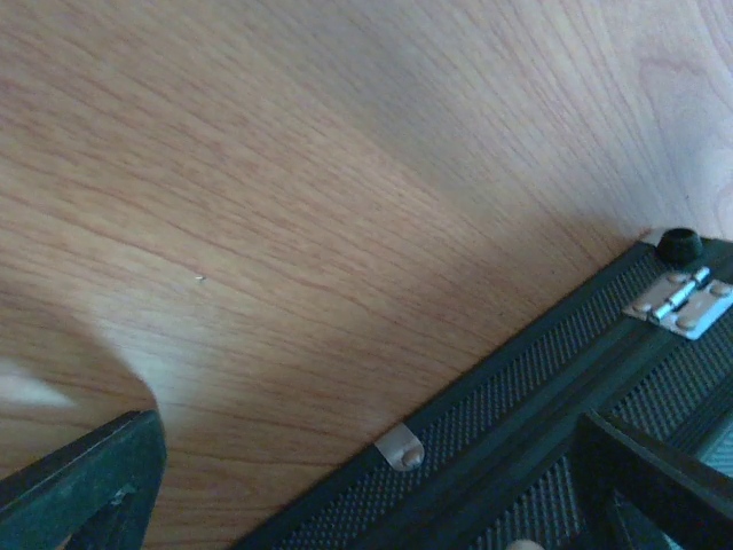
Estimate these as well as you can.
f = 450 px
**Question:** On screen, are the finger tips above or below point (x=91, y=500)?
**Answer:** above

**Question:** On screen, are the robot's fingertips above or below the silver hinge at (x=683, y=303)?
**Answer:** below

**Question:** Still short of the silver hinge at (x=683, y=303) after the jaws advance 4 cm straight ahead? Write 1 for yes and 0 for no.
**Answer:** 1

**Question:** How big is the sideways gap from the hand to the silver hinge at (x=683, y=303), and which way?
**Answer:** 10 cm right

